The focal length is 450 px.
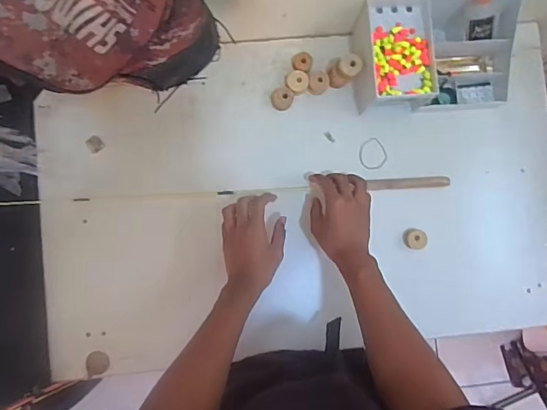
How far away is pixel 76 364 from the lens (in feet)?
2.17

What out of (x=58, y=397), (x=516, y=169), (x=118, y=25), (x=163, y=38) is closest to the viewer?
(x=118, y=25)

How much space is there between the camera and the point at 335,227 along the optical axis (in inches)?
23.74

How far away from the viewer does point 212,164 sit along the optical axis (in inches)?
27.96

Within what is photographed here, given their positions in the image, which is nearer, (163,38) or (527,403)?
(163,38)

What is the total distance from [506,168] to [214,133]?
477mm

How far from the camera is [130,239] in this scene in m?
0.69

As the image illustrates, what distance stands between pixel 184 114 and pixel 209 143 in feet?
0.19

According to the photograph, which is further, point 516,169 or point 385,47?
point 516,169

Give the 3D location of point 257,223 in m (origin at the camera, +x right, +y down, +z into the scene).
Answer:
(-0.022, 0.025, 0.601)

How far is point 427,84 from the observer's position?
62.9 cm

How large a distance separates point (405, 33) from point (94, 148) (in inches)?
19.38

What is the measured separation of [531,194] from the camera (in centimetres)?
71.4

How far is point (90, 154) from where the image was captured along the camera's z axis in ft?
2.24

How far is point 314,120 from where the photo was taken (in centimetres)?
70.7

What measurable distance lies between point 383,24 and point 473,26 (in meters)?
0.14

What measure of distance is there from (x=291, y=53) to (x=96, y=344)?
0.54 m

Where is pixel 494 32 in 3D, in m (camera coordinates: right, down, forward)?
(0.337, -0.263, 0.676)

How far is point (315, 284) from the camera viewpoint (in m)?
0.70

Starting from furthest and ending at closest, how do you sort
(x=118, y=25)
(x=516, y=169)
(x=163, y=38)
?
(x=516, y=169), (x=163, y=38), (x=118, y=25)

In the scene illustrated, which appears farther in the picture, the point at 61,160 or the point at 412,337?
the point at 61,160

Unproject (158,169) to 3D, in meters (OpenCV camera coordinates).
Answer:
(-0.181, -0.056, 0.704)

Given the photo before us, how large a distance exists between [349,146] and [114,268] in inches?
16.16
